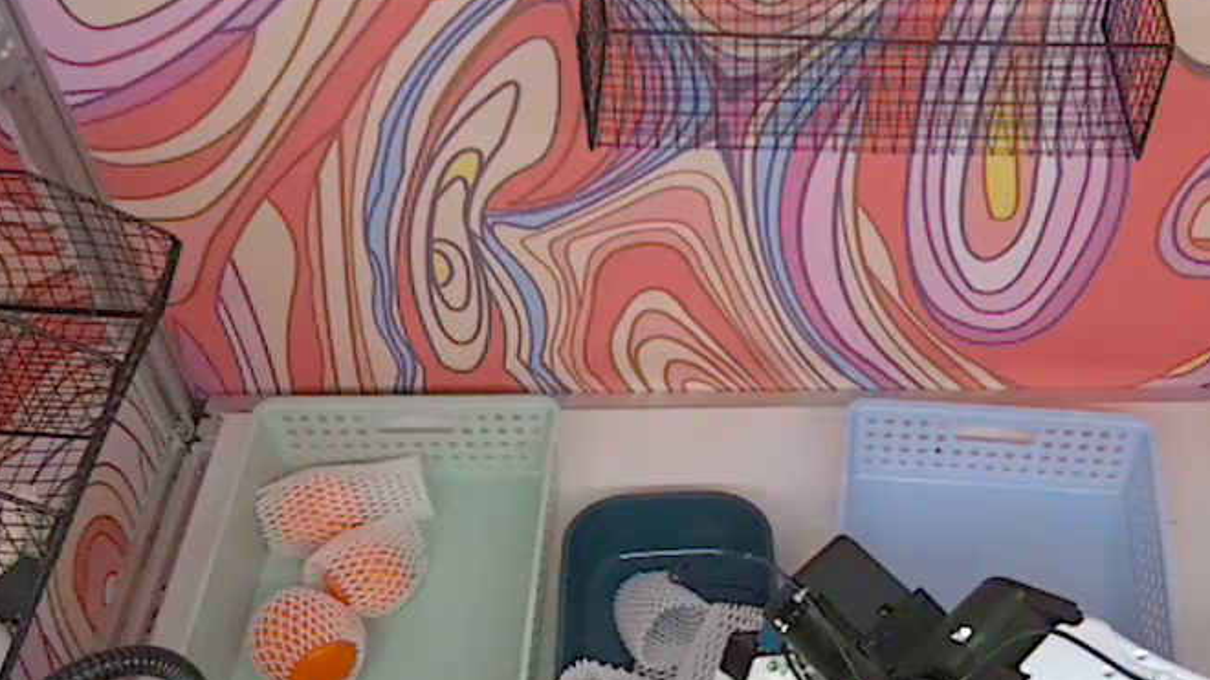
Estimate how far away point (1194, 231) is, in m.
1.137
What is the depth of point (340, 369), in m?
1.234
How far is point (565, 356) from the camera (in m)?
1.232
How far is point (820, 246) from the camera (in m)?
1.148
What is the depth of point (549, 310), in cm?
119.2
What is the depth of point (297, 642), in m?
0.975
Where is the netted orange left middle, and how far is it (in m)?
(310, 647), 0.975 m
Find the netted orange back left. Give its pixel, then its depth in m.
(301, 508), 1.066 m
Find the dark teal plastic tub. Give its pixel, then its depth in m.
(715, 541), 1.075 m
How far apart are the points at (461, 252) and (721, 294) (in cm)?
22.6
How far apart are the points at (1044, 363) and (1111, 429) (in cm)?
15.9
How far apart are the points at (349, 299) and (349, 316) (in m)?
0.020
